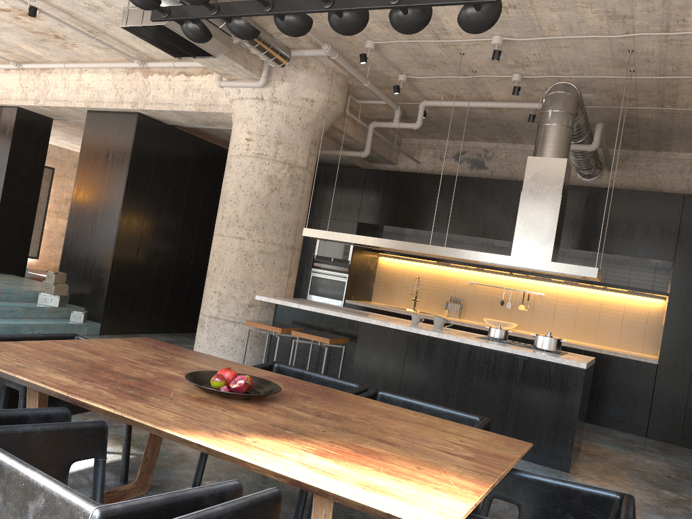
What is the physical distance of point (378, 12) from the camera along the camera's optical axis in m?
5.54

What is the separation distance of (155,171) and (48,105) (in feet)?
6.26

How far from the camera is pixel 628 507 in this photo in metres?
2.09

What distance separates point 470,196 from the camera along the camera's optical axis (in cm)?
856

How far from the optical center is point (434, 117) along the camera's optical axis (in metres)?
8.70

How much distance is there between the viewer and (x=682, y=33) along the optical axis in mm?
4904

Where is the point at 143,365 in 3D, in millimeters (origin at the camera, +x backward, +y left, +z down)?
(-2947, 995, 523)

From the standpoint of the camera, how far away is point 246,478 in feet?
12.3

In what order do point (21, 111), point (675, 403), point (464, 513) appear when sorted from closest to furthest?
point (464, 513) < point (675, 403) < point (21, 111)

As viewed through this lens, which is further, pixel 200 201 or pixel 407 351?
pixel 200 201

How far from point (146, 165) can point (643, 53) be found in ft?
20.2

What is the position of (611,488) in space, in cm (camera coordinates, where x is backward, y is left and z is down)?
(-490, -217, 187)

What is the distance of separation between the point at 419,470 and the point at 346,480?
0.34 meters

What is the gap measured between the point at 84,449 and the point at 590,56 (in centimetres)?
551

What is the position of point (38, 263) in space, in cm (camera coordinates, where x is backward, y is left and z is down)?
(-1655, 848, 12)

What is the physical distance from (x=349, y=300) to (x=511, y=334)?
252 centimetres

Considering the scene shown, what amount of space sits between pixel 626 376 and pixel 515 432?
114 inches

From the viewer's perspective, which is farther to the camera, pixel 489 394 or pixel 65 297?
pixel 65 297

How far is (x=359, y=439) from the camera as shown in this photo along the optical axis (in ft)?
7.52

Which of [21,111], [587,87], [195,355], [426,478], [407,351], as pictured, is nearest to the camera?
[426,478]

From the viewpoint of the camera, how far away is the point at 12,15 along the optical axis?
22.8 feet

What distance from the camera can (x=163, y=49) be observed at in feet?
17.4

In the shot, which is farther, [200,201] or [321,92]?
[200,201]
